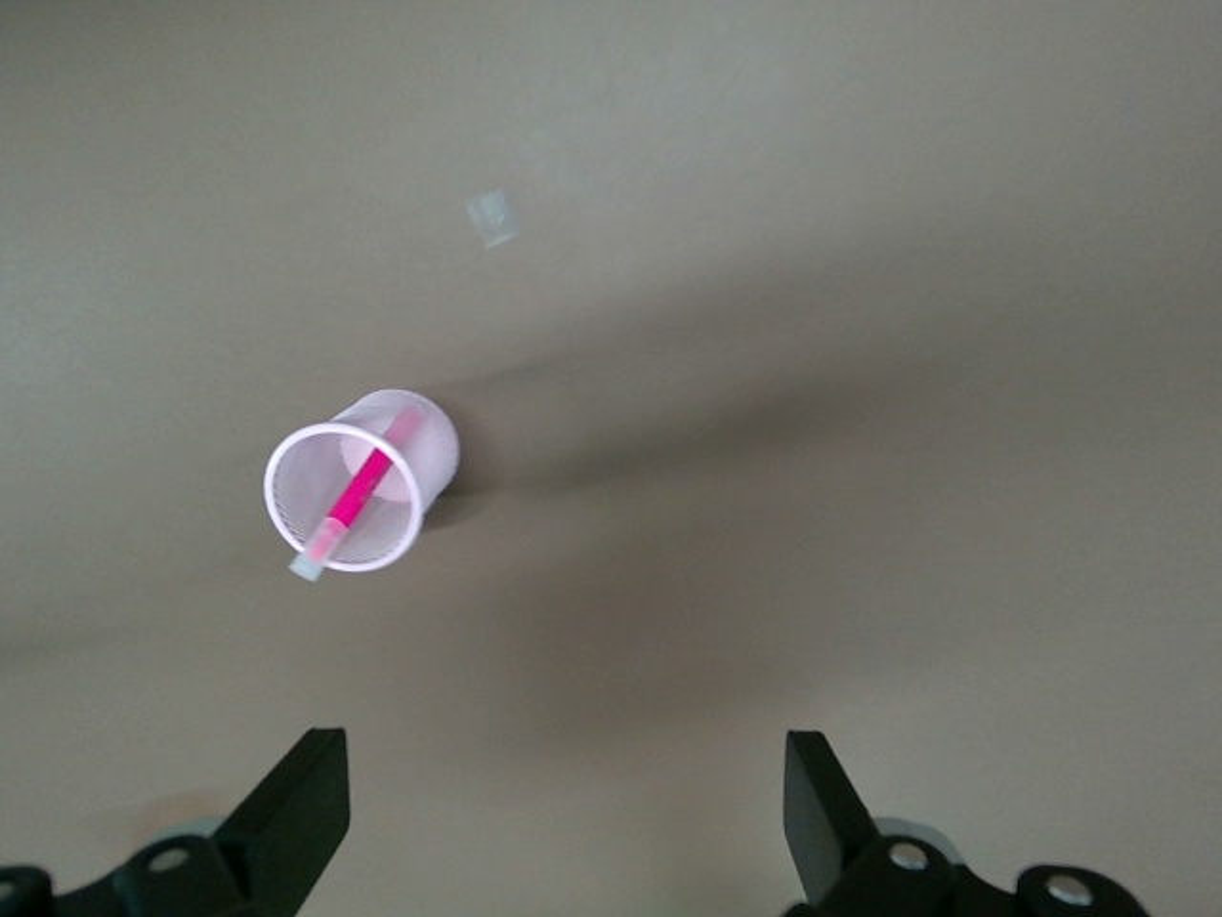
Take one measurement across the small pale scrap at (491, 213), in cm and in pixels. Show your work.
Real span ≈ 3.0 cm
Edges: (482, 195), (505, 241)
Span in the image = √((505 - 482)² + (241 - 195)²) = 51 px
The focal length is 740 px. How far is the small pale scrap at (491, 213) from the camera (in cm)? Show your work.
Distance from the camera = focal length × real span / span in the image = 740 × 3.0 / 51 = 43.5 cm
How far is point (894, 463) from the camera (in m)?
0.492
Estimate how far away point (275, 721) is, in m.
0.599
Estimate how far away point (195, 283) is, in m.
0.474
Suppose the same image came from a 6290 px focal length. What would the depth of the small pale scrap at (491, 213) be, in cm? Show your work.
Distance from the camera = focal length × real span / span in the image = 6290 × 3.0 / 51 = 370.0 cm
